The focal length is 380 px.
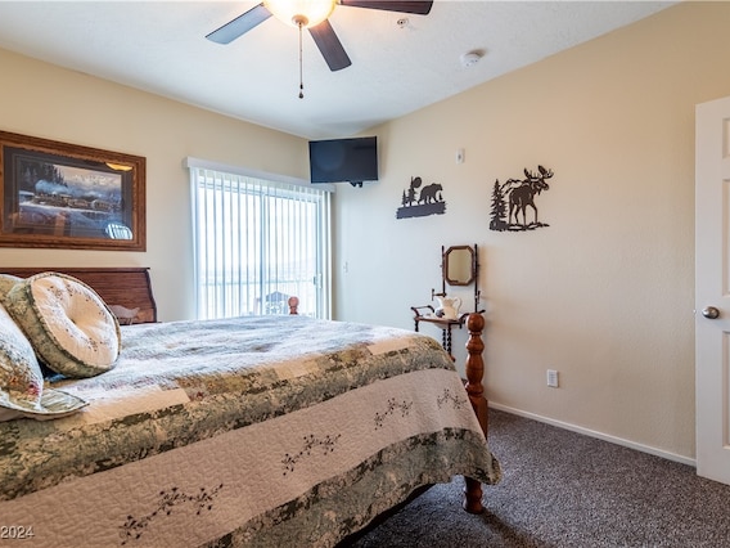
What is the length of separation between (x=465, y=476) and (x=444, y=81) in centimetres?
287

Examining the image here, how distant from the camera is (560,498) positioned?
1867 millimetres

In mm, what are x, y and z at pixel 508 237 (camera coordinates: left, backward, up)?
(-1151, -3015, 294)

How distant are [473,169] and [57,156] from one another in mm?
3212

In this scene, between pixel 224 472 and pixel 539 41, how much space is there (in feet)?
10.0

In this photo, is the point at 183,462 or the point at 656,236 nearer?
the point at 183,462

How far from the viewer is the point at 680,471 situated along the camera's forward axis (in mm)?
2095

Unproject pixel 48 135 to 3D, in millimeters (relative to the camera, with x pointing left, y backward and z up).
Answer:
(2296, -2804, 1004)

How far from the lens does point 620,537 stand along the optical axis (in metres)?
1.59

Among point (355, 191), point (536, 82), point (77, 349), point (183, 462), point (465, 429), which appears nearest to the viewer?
point (183, 462)

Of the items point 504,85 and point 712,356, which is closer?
point 712,356

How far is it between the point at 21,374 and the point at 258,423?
1.76 ft

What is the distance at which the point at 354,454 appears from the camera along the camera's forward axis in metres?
1.29

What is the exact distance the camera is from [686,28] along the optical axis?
7.13 feet

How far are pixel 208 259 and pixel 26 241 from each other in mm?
1272

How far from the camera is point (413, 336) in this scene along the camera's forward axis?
5.58 ft

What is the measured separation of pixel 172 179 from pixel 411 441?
10.1 feet

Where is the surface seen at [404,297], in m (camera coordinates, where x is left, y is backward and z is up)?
(-0.40, -3.82, -0.24)

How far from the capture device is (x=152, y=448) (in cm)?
87

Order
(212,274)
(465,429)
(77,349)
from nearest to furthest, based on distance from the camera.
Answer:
(77,349), (465,429), (212,274)

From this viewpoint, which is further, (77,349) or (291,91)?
(291,91)

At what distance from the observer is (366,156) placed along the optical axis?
3.97 m

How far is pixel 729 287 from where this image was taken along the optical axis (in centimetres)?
194
